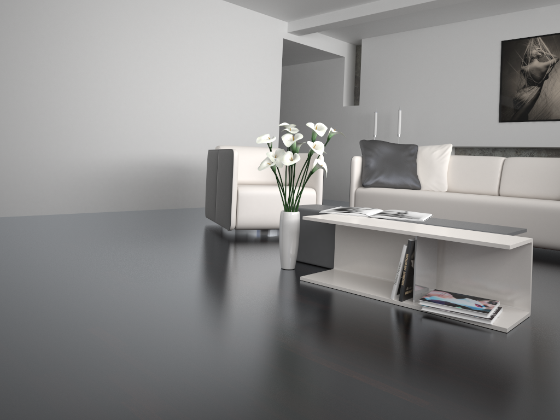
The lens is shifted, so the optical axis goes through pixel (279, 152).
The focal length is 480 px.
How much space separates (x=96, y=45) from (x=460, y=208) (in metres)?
3.66

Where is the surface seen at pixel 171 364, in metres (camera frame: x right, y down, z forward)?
(-0.30, 0.60, 1.35)

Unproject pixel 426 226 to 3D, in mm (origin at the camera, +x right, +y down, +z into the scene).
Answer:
(662, 337, 2180)

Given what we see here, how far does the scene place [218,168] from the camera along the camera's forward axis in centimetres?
395

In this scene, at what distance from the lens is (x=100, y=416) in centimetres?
107

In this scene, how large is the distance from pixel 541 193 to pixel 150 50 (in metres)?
3.97

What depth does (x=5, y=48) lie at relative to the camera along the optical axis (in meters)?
4.15

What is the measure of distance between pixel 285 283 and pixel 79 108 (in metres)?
3.20

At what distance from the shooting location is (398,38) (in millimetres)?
6921

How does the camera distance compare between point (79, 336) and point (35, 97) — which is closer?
point (79, 336)

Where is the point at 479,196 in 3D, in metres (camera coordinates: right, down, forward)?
(1.51, 0.34, 3.64)

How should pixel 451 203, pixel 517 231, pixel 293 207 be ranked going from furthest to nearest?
pixel 451 203
pixel 293 207
pixel 517 231

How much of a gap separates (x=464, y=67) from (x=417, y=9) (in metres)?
1.25

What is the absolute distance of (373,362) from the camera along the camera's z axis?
142 cm

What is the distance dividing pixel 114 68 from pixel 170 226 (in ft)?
6.03

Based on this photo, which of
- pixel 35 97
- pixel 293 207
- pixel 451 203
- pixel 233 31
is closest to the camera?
pixel 293 207

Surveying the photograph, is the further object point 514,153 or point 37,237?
point 514,153

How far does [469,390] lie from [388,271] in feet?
3.61

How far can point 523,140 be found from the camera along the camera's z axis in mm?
5686

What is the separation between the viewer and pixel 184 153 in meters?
5.47

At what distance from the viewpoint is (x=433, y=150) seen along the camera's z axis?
14.7 feet

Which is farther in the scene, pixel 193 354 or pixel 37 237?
pixel 37 237

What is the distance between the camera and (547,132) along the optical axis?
5.51 meters
